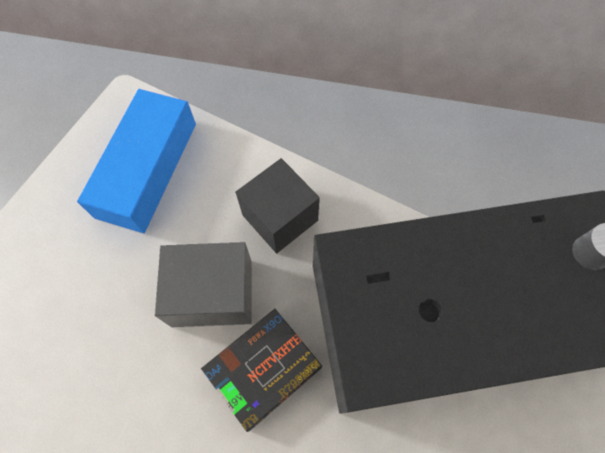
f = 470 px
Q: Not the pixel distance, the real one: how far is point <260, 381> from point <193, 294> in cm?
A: 6.6 centimetres
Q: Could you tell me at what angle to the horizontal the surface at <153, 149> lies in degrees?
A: 0 deg
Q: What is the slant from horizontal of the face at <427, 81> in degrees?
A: 90 deg
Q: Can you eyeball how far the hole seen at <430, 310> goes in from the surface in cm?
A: 0.7 centimetres
